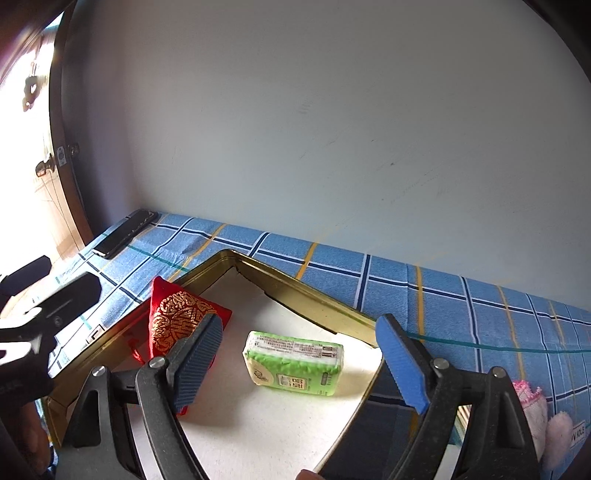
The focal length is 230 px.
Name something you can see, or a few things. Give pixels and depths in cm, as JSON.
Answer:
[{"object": "gold tray", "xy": [296, 286], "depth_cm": 21.0}]

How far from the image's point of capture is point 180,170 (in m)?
0.350

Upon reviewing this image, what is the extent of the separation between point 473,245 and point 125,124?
2.238ft

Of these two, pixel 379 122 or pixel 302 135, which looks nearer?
pixel 379 122

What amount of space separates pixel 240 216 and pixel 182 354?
12.11 inches

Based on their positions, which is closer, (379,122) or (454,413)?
(454,413)

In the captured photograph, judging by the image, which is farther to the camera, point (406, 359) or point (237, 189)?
point (237, 189)

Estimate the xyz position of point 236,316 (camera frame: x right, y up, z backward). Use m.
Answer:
(-0.063, -0.064, -0.219)

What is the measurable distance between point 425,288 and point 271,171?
0.262m

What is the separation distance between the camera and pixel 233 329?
208 millimetres

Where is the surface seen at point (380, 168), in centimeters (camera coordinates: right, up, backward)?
(9.9, 10.3, -24.8)

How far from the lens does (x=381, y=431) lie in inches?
5.23

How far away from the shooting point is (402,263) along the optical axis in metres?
0.303

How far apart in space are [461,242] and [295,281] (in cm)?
23.7

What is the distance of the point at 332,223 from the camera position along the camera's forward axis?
1.028 ft

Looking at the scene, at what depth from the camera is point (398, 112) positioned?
0.660 feet

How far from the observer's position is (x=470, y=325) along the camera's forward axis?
0.209m

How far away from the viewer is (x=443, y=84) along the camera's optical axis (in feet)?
0.519
